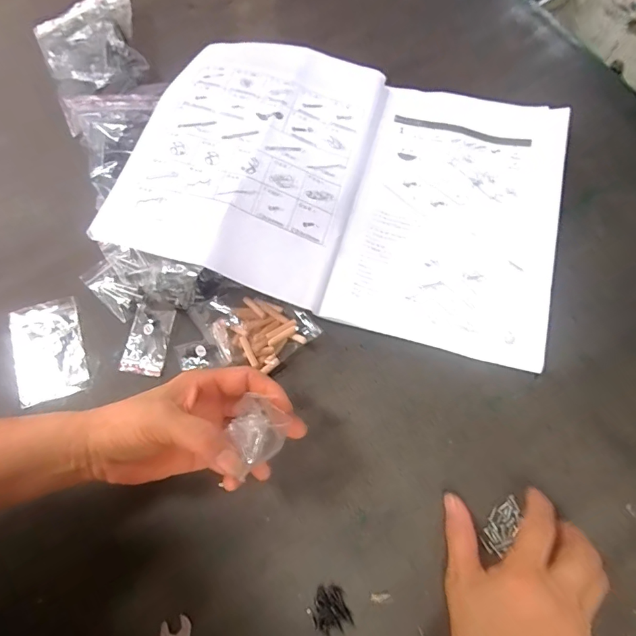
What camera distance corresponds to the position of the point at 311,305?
1.276 feet

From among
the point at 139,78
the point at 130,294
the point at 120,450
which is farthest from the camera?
the point at 139,78

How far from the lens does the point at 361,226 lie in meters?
0.422

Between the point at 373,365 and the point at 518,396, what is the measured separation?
5.01 inches

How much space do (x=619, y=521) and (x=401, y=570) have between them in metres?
0.178

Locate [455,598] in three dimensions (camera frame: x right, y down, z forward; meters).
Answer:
(0.096, 0.195, 0.308)

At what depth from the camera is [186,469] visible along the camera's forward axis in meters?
0.319

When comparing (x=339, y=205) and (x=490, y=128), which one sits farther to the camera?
(x=490, y=128)

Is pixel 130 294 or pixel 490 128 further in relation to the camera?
pixel 490 128

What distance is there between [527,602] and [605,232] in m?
0.343

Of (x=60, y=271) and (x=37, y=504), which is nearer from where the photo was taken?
(x=37, y=504)

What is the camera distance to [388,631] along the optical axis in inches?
12.87

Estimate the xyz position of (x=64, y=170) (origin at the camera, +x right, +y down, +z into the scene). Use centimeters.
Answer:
(-26.3, -15.3, 45.8)

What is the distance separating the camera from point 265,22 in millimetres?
543

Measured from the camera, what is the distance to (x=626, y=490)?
36.0cm

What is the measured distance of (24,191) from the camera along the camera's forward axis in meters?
0.455

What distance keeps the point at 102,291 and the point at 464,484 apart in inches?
14.32

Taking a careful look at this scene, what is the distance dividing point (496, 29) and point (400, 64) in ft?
0.428

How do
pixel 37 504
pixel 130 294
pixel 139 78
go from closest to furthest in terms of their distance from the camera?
pixel 37 504
pixel 130 294
pixel 139 78

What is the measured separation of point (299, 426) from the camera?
322mm

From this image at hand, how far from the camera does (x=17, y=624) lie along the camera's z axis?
1.078 ft

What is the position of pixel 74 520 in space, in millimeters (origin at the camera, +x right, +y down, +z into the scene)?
(-192, 160, 350)

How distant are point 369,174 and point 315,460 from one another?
0.277 metres
